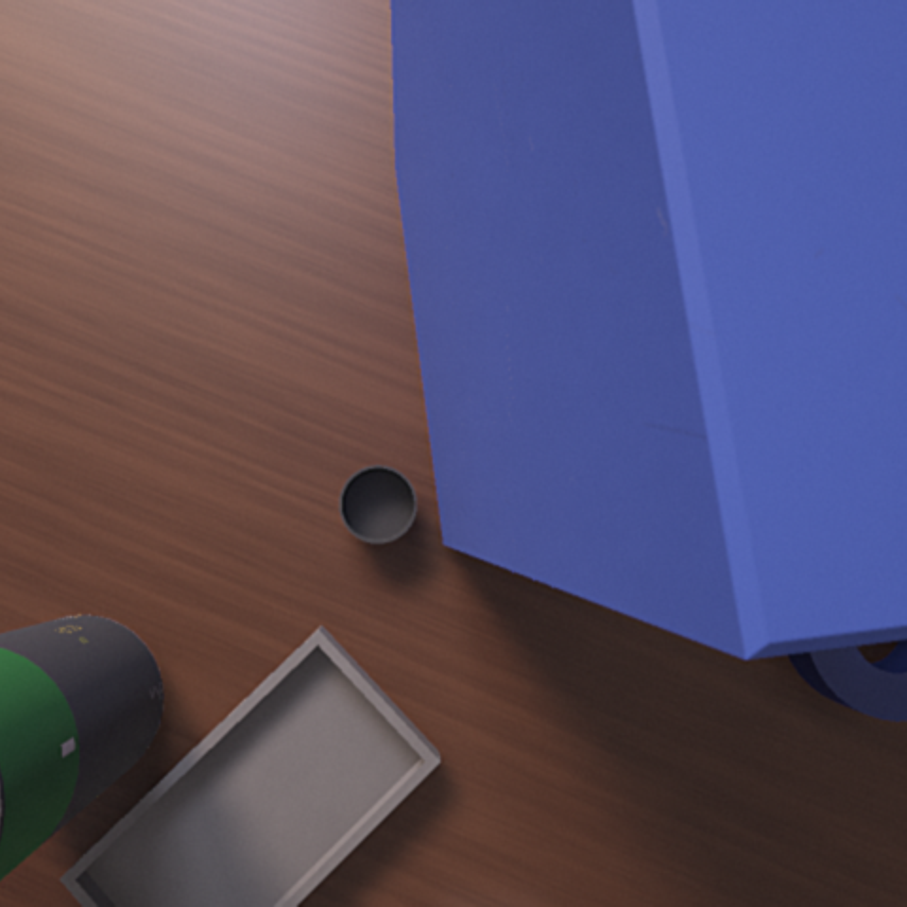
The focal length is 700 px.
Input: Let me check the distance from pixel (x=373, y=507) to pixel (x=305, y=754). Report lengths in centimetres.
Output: 10.0
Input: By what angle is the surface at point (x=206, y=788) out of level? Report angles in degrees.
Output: 0
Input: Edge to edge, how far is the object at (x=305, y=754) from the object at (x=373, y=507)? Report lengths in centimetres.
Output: 3.8
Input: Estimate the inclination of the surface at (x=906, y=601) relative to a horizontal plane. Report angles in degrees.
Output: 0
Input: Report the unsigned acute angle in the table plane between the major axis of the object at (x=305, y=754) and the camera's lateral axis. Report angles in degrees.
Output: 44
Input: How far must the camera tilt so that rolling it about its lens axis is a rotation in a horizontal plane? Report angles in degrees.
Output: 7
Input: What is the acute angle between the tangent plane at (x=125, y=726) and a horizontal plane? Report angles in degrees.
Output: 90
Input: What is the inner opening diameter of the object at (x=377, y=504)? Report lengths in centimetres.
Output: 2.9
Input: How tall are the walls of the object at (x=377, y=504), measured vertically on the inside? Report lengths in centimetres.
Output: 1.1
